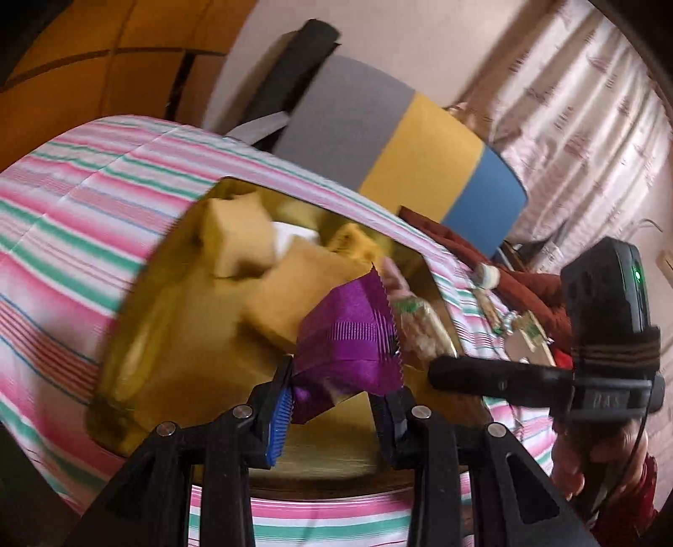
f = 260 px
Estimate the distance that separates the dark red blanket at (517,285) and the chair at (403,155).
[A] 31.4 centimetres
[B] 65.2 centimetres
[B] 65.2 centimetres
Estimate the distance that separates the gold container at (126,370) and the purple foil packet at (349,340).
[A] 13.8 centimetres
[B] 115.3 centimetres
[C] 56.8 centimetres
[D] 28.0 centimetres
[A] 13.8 centimetres
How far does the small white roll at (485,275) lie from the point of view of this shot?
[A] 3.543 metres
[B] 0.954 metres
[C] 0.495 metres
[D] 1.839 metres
[C] 0.495 metres
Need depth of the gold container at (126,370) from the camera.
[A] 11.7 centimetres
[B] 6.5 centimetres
[A] 11.7 centimetres
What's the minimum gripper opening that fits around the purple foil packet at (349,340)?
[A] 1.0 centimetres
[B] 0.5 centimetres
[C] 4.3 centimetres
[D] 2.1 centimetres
[C] 4.3 centimetres
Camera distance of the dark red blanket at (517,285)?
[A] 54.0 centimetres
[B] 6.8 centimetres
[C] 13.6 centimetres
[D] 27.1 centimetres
[A] 54.0 centimetres
